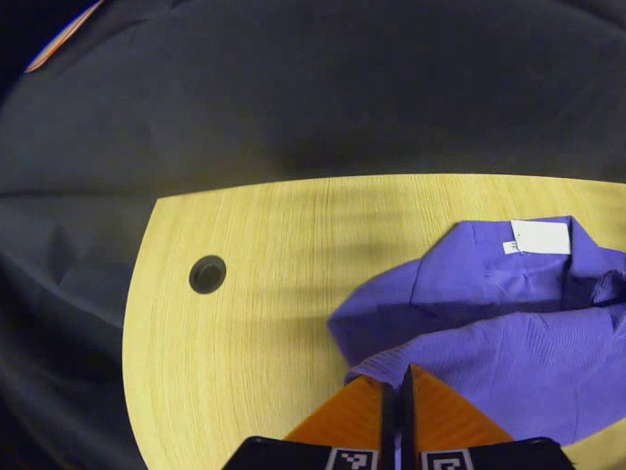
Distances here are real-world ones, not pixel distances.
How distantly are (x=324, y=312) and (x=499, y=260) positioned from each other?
228mm

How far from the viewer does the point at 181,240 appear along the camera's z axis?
0.435 meters

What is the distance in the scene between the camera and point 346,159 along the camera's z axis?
1.225ft

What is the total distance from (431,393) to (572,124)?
355 mm

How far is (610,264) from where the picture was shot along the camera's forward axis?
0.256m

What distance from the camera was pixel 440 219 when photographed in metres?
0.367

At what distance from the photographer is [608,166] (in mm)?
284

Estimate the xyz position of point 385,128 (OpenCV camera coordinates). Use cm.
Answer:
(7.2, -13.3, 29.1)

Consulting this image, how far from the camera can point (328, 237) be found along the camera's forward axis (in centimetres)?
38.4

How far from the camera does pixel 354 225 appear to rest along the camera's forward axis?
0.386 meters

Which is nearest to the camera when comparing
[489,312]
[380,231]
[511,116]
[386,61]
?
[386,61]

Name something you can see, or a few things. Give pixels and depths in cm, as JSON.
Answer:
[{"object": "wooden table", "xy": [252, 303], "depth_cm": 35.1}]

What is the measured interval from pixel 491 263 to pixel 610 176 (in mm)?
357

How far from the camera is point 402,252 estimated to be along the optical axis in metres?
0.351

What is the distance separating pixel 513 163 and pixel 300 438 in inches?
17.30

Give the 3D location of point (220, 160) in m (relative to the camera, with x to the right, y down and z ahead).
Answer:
(-0.127, -0.111, 0.367)

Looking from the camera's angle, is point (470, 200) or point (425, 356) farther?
point (470, 200)

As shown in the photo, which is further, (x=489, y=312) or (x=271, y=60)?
(x=489, y=312)
